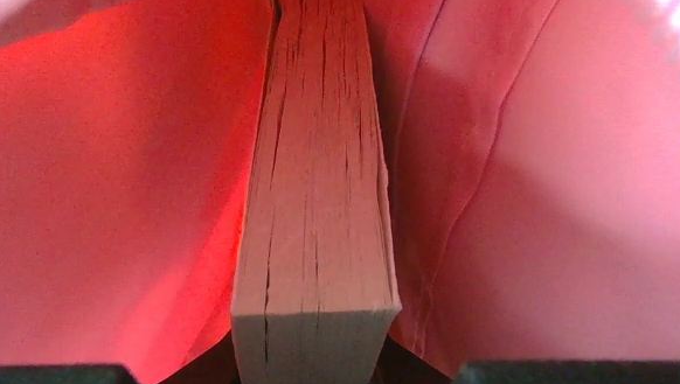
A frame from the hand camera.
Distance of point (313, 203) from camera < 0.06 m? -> No.
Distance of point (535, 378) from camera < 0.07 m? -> Yes.
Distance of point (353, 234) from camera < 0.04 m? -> No.
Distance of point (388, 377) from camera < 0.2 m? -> Yes.
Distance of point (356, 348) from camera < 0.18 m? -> Yes.
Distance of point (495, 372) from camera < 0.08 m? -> Yes.
